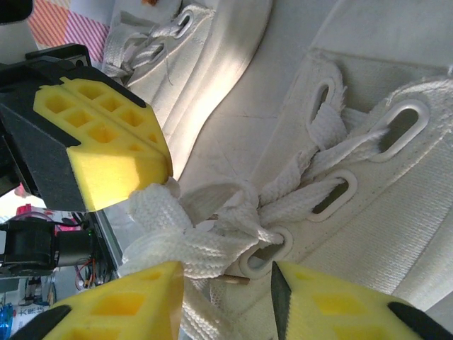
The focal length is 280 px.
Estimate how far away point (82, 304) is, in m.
0.06
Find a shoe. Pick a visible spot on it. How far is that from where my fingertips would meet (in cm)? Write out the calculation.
Where the fingertips would meet: at (227, 275), depth ~ 9.3 cm
Shoe: at (182, 64), depth ~ 22.0 cm
Forward = object depth - fingertip depth = 22.0 - 9.3 = 12.7 cm
Right of the fingertips ~ -3.4 cm
Down from the fingertips ~ -12.0 cm
Straight-line distance = sqrt(forward**2 + right**2 + down**2) = sqrt(12.7**2 + (-3.4)**2 + (-12.0)**2) = 17.8 cm
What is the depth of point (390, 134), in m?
0.10
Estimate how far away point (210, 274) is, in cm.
9.8
